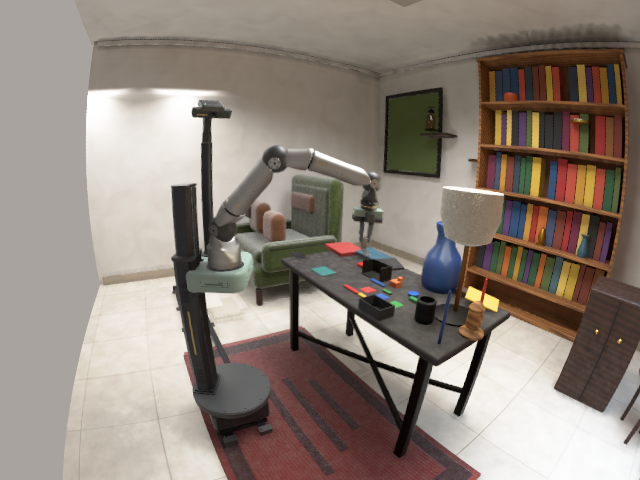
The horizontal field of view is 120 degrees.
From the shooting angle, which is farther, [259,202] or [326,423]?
[259,202]

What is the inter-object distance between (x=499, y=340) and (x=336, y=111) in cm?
359.1

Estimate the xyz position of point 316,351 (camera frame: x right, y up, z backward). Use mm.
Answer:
(-26, -819, -2141)

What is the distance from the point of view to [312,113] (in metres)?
3.968

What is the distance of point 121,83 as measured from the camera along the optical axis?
2617 mm

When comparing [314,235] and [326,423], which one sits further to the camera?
[314,235]

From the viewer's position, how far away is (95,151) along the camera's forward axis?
2665mm

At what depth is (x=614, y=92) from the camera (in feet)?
4.930

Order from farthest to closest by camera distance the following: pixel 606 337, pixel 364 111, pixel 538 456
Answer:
pixel 364 111 → pixel 606 337 → pixel 538 456

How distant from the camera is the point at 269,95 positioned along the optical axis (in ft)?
11.787

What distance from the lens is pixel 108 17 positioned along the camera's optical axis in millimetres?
1875

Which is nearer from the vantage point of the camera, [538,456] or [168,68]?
[538,456]

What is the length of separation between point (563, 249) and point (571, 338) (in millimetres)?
836

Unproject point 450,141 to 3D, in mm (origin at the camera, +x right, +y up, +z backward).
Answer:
(1667, 1258, -3516)

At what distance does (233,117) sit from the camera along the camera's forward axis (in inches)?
135.18

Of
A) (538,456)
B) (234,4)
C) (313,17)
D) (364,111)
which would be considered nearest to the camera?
(538,456)

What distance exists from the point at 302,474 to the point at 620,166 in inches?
130.57

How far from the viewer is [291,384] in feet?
5.760

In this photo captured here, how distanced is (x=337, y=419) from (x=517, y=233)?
247.1cm

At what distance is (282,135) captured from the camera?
3.827 meters

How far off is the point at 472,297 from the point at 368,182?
78.8 cm

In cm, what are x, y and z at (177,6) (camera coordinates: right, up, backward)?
(-132.1, 216.5, -202.5)

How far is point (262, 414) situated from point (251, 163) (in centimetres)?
303.4
